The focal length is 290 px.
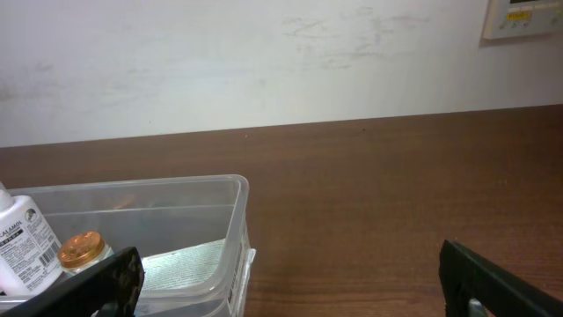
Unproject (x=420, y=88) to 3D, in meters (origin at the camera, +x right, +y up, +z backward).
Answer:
(0.288, 0.140, -0.576)

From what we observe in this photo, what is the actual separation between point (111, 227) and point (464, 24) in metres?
0.649

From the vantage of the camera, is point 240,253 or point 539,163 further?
point 539,163

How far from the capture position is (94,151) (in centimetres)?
61.2

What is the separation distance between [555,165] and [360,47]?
0.356m

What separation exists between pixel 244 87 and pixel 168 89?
165mm

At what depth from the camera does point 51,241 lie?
30.4 centimetres

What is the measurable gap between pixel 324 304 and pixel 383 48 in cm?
47.3

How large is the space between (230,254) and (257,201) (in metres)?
0.203

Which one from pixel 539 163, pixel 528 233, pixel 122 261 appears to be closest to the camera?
pixel 122 261

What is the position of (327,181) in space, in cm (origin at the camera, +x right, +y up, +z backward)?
(7.3, -3.6, -42.7)

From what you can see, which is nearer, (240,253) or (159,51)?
(240,253)

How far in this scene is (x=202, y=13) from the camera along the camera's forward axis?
1.745ft

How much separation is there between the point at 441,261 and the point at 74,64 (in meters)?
0.729

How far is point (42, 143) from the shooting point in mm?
687

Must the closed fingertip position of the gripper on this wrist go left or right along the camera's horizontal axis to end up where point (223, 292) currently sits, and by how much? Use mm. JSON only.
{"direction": "left", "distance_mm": 37}

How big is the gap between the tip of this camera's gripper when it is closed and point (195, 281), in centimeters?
19.3

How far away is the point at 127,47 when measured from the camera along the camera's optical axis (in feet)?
1.866

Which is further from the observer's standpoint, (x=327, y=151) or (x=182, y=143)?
(x=182, y=143)

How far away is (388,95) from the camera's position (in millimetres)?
586

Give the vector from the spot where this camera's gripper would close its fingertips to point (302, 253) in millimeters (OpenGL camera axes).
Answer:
(26, -71, -220)

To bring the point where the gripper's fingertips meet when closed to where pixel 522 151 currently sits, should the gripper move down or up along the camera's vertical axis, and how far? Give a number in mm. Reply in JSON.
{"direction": "up", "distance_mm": 45}

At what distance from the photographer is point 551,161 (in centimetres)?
41.0

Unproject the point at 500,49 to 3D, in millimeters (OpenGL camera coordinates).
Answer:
(417, 203, -532)

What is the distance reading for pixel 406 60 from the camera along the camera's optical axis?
21.72 inches

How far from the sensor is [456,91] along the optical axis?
0.574 metres

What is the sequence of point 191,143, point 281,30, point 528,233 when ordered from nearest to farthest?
point 528,233 < point 281,30 < point 191,143
